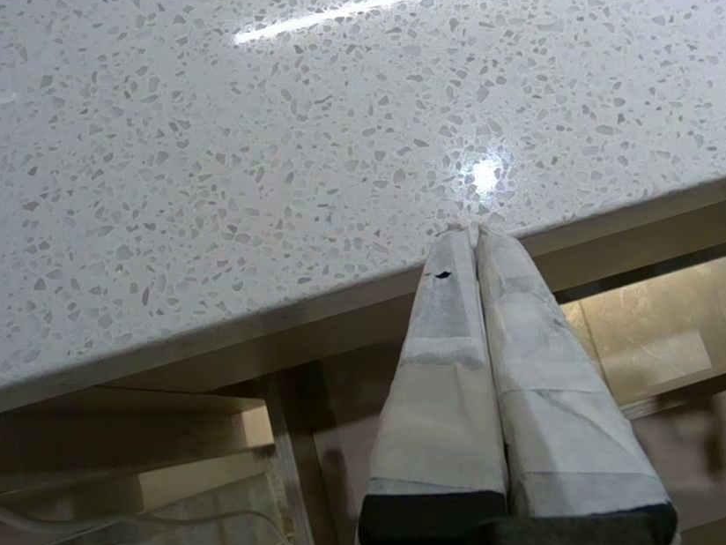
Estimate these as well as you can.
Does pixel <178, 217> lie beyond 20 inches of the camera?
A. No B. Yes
A.

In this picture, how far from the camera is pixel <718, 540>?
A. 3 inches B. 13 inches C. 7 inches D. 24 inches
D.

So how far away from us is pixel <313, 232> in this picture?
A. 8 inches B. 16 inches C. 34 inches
A.

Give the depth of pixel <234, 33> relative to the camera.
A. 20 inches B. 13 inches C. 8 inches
C.

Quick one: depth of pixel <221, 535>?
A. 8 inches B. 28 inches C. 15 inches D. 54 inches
B.

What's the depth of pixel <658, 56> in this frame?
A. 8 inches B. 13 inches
A.

